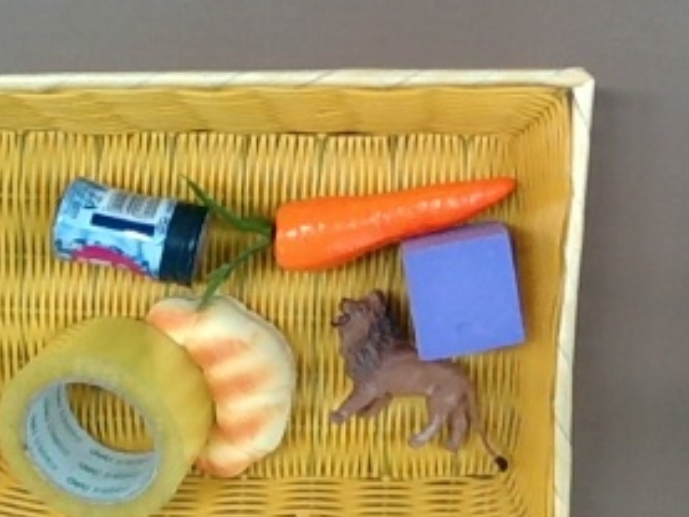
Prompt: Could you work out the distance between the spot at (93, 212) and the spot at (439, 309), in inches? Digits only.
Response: 8

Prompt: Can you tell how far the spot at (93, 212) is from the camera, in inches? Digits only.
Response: 21

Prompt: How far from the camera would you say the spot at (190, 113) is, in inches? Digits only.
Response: 21

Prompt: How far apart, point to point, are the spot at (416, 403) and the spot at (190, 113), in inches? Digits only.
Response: 9

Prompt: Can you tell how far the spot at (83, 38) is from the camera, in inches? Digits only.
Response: 23

